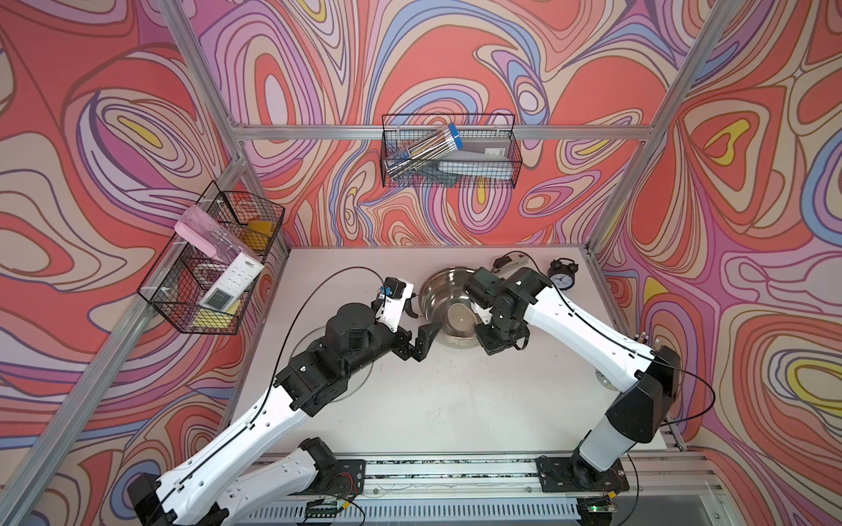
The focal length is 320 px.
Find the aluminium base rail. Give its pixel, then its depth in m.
(658, 488), 1.227 m
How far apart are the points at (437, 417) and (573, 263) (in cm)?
64.7
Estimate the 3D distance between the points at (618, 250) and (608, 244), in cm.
7.0
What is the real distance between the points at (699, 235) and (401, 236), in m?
0.879
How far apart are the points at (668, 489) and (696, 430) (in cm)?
64.9
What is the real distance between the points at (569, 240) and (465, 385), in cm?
73.8
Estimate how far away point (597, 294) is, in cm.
109.3
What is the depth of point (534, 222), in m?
1.192
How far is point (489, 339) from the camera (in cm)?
68.2
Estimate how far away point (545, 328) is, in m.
0.524
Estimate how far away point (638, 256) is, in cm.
100.0
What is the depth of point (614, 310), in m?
1.093
